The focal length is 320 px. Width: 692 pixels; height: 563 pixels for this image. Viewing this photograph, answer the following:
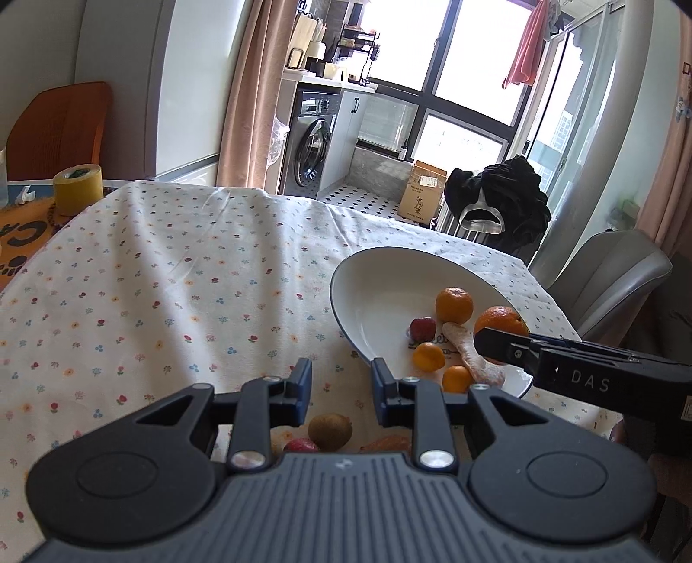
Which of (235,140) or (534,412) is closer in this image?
(534,412)

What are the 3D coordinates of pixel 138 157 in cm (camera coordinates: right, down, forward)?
(-61.6, -39.6, 76.9)

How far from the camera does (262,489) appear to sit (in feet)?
0.165

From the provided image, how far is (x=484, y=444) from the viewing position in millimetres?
70

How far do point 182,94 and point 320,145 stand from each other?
4.061 feet

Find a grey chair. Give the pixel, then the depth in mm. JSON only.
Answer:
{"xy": [606, 273], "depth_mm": 885}

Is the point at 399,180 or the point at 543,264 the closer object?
the point at 543,264

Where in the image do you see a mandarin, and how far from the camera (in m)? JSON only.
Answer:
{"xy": [453, 304], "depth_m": 0.305}

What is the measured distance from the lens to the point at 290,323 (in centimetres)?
27.0

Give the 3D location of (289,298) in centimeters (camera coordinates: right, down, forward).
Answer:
(-4.9, 0.8, 29.3)

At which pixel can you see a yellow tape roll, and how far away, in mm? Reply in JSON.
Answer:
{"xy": [78, 189], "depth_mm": 311}

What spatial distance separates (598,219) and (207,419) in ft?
4.795

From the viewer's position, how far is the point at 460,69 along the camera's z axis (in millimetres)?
2097

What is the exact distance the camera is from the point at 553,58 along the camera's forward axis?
135.1 cm

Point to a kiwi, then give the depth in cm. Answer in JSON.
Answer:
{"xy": [330, 431], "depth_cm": 18.7}

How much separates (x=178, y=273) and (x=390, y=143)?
279.6cm

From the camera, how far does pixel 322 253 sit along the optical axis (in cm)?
38.1

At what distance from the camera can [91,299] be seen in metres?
0.227

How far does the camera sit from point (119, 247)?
0.290 m

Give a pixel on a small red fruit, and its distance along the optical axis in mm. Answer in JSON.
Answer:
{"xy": [423, 328], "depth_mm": 285}

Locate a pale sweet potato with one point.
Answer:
[469, 353]

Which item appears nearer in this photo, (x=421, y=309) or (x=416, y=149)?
(x=421, y=309)

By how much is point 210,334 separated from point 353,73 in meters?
2.683
